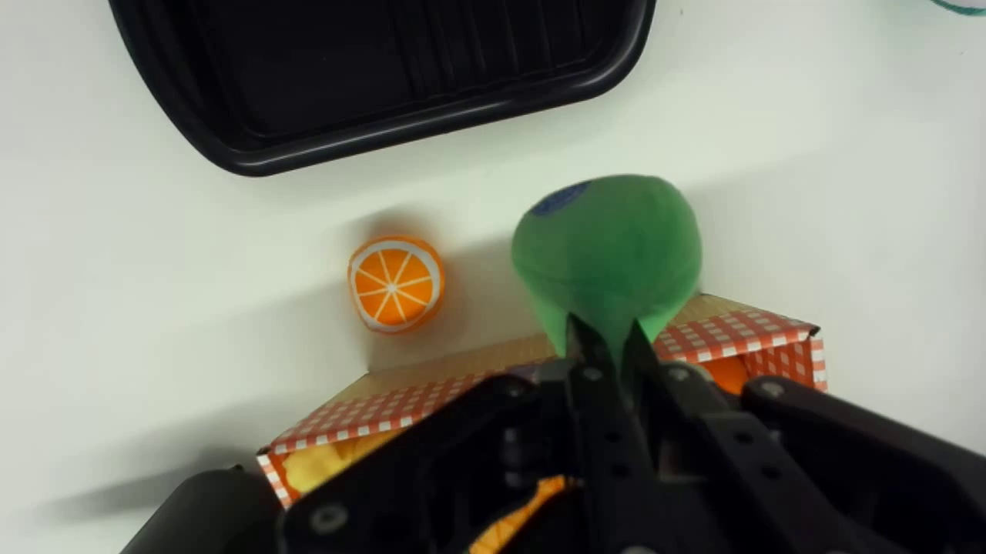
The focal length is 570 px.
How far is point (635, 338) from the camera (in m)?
0.15
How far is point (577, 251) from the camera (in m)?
0.17
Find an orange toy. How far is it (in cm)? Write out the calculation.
Location: (395, 264)
Endpoints: (396, 236), (396, 332)
Size in the image = 332 − 236 = 96 px
Actual size ≈ 5.3 cm
Distance = focal length × actual size ÷ size in the image = 570 × 5.3 ÷ 96 = 31.5 cm
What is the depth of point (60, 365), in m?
0.38
